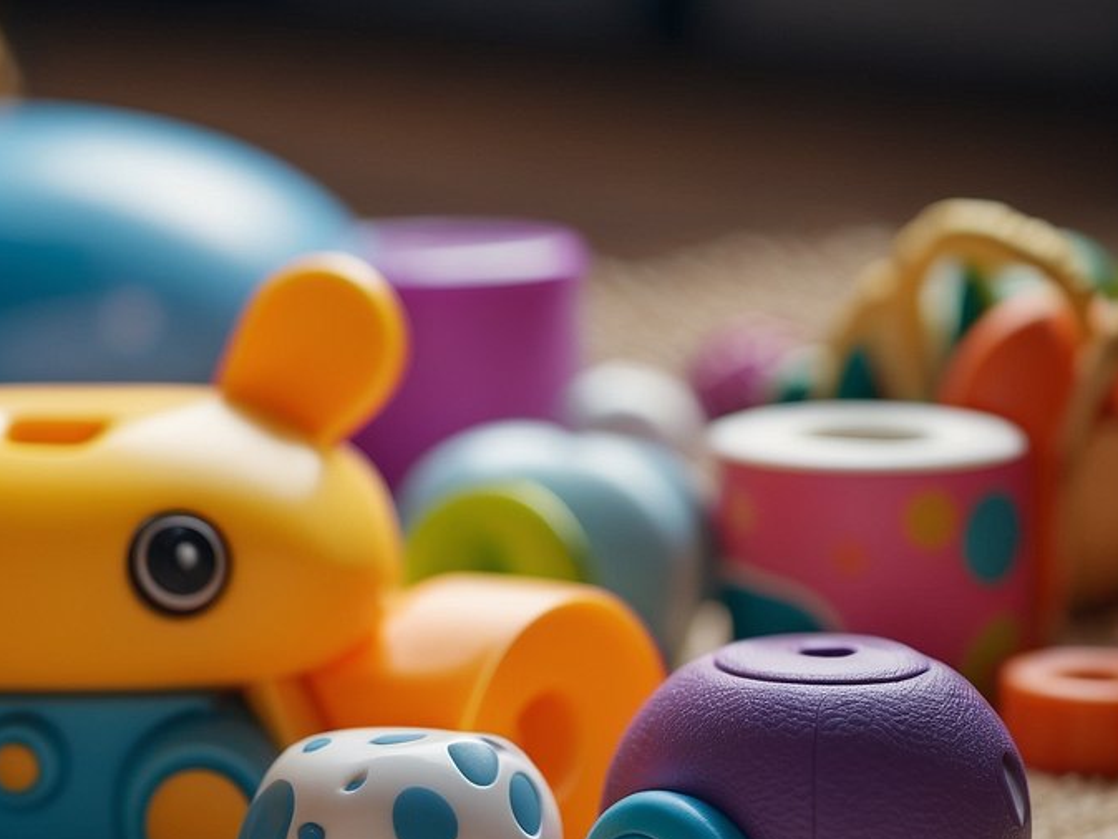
Measured from the camera, the orange plastic piece at (506, 677) is 79.4 cm away.
The blurred background toy at (25, 246) lies at roughly 111.2 cm from the camera.
